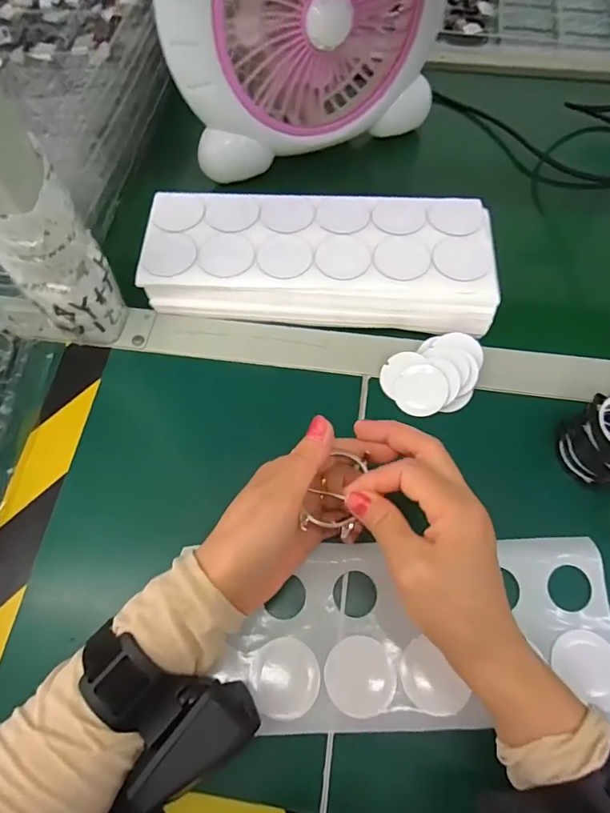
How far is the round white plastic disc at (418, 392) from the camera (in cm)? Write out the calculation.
Edges: (425, 360), (424, 417)
Physical size ≈ 4.4 cm
Apparent size = sqrt((425 - 424)^2 + (417 - 360)^2) = 57 px
Focal length ≈ 470 px
Distance from the camera = focal length * physical size / apparent size = 470 * 4.4 / 57 = 36.3 cm
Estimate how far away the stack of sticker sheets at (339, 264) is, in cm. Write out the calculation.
Edges: (142, 244), (496, 271)
Physical size ≈ 30.0 cm
Apparent size = sqrt((496 - 142)^2 + (271 - 244)^2) = 355 px
Distance from the camera = focal length * physical size / apparent size = 470 * 30.0 / 355 = 39.7 cm
